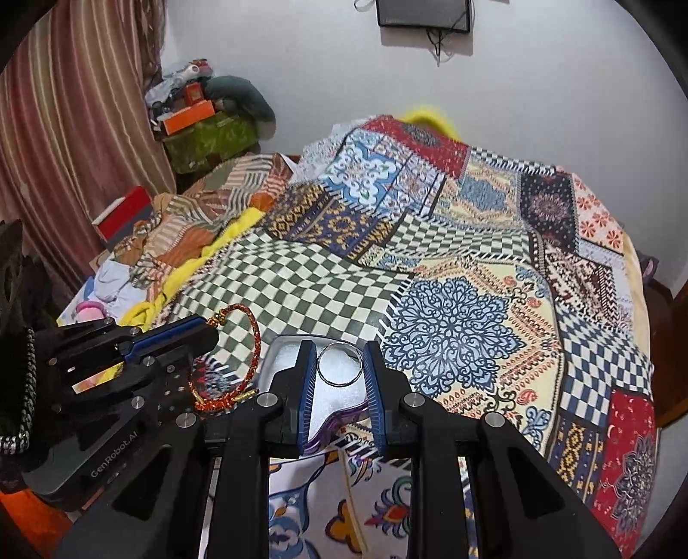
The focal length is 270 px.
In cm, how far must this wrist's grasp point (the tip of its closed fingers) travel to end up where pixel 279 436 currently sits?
6.6

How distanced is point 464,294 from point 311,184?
0.310m

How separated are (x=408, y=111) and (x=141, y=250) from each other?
1251 mm

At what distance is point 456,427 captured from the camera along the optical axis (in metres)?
0.064

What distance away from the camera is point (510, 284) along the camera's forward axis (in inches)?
9.54

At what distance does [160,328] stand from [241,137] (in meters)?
1.572

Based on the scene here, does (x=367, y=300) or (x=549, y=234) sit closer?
(x=367, y=300)

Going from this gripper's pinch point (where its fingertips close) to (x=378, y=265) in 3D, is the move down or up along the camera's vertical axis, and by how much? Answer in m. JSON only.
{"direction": "up", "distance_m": 0.059}

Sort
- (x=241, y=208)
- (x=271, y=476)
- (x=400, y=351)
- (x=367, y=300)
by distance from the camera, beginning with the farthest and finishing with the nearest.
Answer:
(x=241, y=208)
(x=367, y=300)
(x=400, y=351)
(x=271, y=476)

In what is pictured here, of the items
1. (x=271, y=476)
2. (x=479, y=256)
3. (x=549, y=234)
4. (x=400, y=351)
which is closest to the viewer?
(x=271, y=476)

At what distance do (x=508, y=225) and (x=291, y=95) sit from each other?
1380mm

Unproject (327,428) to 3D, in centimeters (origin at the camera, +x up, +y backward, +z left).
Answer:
(-10.2, -17.0, 0.5)

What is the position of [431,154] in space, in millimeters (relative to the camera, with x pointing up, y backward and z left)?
(285, -508, -210)

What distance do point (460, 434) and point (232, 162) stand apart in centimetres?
114.0

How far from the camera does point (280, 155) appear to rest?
0.834 metres

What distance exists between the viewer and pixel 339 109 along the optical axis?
1.181 m

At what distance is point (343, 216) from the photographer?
0.406m

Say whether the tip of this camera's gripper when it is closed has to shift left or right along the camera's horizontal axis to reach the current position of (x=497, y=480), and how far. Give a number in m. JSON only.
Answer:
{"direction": "right", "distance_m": 0.038}

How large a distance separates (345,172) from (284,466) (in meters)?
0.432

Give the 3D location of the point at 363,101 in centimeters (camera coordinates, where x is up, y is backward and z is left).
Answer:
(91.5, -109.9, -14.0)

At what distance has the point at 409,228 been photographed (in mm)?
394

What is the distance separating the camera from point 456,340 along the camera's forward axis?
21.2cm

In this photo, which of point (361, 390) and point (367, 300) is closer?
point (361, 390)

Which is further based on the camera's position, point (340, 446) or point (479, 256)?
point (479, 256)

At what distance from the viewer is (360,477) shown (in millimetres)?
144

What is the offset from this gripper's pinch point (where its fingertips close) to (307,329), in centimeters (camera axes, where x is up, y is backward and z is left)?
(-0.7, -12.7, 2.8)

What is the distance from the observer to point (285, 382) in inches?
3.52
